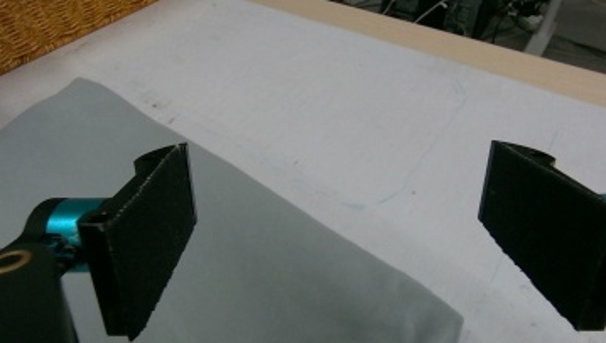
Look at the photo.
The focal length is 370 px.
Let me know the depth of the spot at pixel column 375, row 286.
approx. 21.0 cm

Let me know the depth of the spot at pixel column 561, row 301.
approx. 7.7 cm

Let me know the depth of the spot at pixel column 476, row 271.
approx. 21.1 cm

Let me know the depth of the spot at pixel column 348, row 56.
approx. 37.3 cm

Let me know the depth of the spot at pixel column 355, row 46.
approx. 38.6 cm

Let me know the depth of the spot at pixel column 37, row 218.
approx. 7.4 cm

